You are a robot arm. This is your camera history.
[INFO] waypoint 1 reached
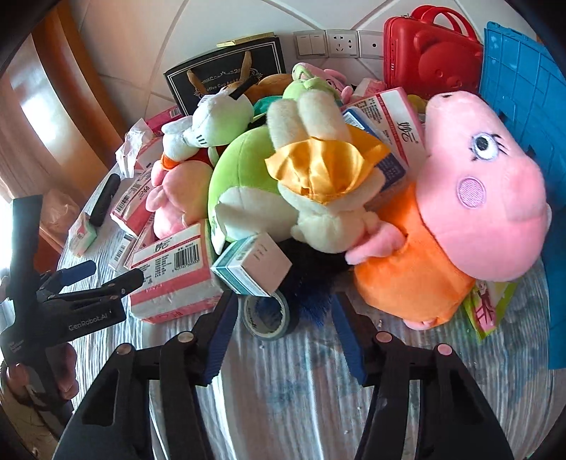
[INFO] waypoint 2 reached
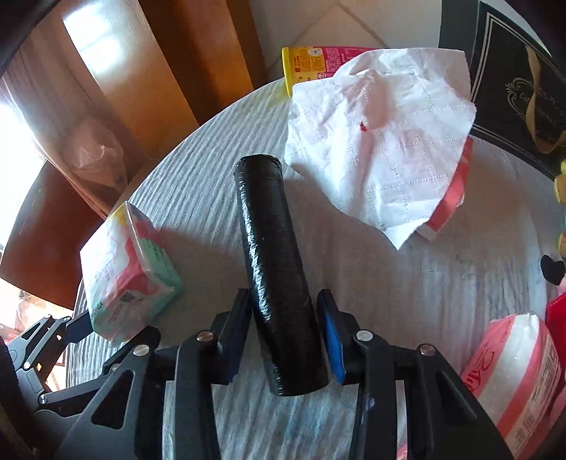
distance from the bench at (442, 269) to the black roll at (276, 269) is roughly 11.3cm
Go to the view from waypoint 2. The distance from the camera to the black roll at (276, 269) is 10.8cm.
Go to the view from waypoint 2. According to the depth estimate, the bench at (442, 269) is 11.9cm from the camera.
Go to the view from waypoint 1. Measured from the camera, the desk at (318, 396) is 16.2cm away.
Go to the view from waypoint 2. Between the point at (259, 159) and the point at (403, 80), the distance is 10.9cm.
